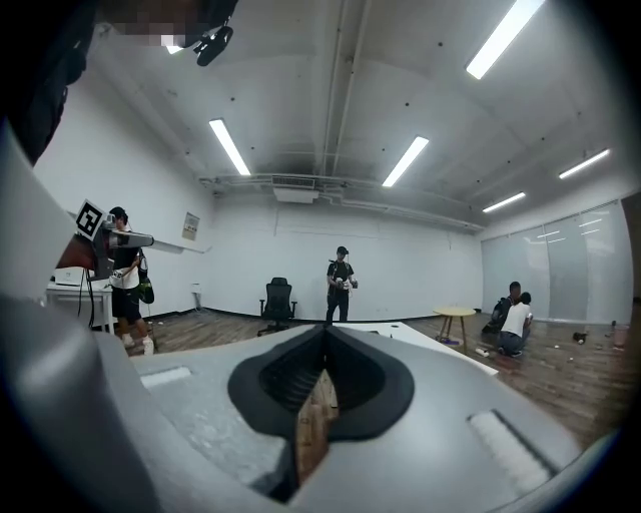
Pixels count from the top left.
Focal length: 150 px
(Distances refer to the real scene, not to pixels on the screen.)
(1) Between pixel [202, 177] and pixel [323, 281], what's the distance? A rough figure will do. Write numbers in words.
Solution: Three hundred forty-four centimetres.
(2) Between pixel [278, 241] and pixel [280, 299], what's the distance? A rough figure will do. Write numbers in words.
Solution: One hundred twenty-eight centimetres.
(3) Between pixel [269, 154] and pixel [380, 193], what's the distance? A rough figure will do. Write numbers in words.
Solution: Two hundred fifty-nine centimetres.
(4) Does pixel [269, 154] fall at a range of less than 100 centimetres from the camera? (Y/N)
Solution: N.
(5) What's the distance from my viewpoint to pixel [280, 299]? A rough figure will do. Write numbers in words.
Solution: Two hundred seventy-four centimetres.
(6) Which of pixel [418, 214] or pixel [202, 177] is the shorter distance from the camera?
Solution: Pixel [202, 177].
